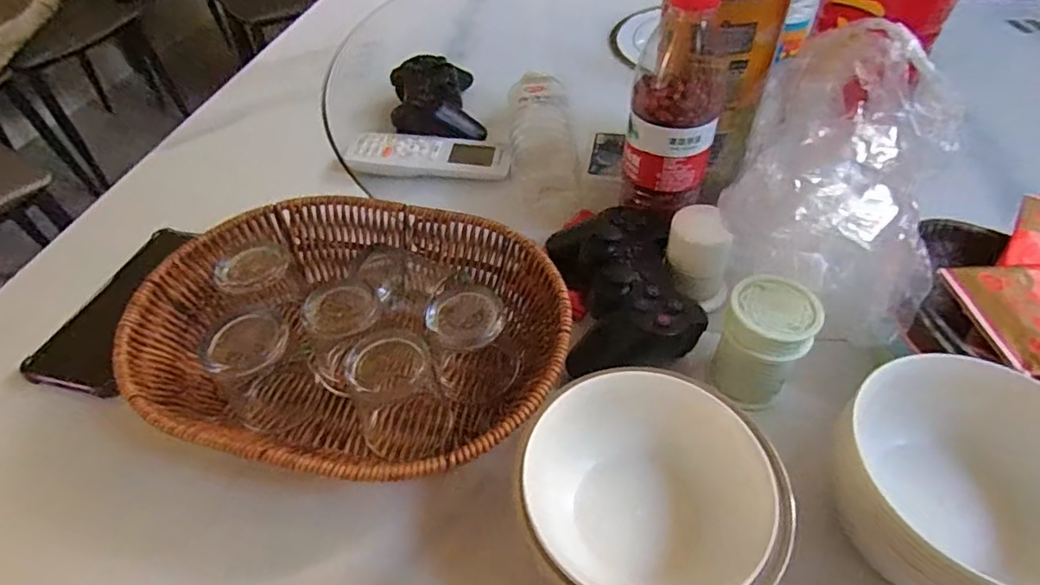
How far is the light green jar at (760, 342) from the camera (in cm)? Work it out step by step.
Endpoints: (792, 281), (732, 400)
Real span: about 8.2 cm
Span in pixels = sqrt((792 - 732)^2 + (400 - 281)^2) = 133 px
Focal length: about 560 px
Distance = focal length * real span / span in pixels = 560 * 8.2 / 133 = 34.5 cm
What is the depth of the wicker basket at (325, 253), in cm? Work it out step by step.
Endpoints: (125, 306), (561, 376)
Real span: about 28.9 cm
Span in pixels = sqrt((561 - 125)^2 + (376 - 306)^2) = 442 px
Distance = focal length * real span / span in pixels = 560 * 28.9 / 442 = 36.6 cm
